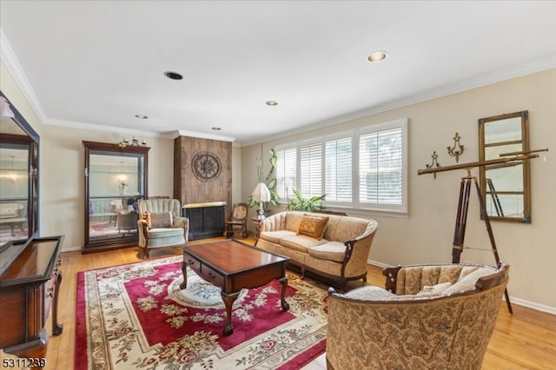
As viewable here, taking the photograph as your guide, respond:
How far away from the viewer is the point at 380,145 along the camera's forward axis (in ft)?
13.1

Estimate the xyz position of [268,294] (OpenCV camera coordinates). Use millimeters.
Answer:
(-108, 1305, 2963)

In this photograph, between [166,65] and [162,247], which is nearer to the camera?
[166,65]

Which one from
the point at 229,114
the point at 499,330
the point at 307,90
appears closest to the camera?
the point at 499,330

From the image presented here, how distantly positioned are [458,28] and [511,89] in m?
1.40

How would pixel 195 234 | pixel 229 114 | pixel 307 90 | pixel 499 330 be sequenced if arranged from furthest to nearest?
pixel 195 234
pixel 229 114
pixel 307 90
pixel 499 330

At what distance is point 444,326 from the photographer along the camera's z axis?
46.1 inches

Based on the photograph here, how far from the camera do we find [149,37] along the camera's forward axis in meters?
2.11

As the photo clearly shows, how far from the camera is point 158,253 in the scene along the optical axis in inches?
191

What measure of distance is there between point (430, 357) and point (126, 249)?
5470 mm

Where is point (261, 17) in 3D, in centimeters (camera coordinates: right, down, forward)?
(-12, -124, 186)

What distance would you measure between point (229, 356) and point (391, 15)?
9.27ft

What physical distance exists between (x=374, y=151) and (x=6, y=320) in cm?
423

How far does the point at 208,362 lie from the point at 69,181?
4913 millimetres

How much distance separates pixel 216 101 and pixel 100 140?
3.25 metres

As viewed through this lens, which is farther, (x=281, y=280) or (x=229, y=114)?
(x=229, y=114)

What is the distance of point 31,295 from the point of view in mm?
1308

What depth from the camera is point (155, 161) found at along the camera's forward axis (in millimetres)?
5934

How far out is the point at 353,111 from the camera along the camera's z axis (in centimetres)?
421

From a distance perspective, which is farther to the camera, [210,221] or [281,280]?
[210,221]

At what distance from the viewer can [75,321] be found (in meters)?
2.38

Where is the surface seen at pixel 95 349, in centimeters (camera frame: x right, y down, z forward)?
(-144, 130, 198)

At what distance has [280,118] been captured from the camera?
466 cm
